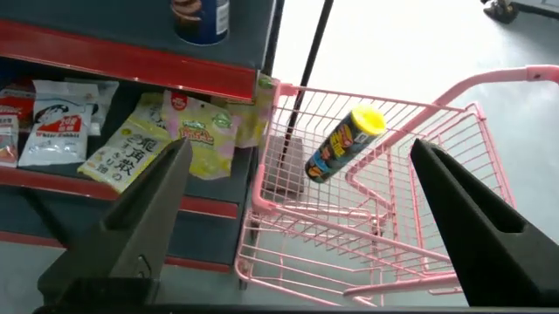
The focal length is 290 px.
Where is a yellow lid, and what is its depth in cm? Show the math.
Pixel: (368, 118)
Edge pixels: (356, 106), (382, 132)
Span in pixels = √((382 - 356)² + (132 - 106)²) = 37 px
Actual span ≈ 6.4 cm
Depth = focal length · actual span / span in pixels = 290 · 6.4 / 37 = 50.2 cm
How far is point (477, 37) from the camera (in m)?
2.402
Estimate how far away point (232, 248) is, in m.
1.031
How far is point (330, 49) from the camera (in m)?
2.057
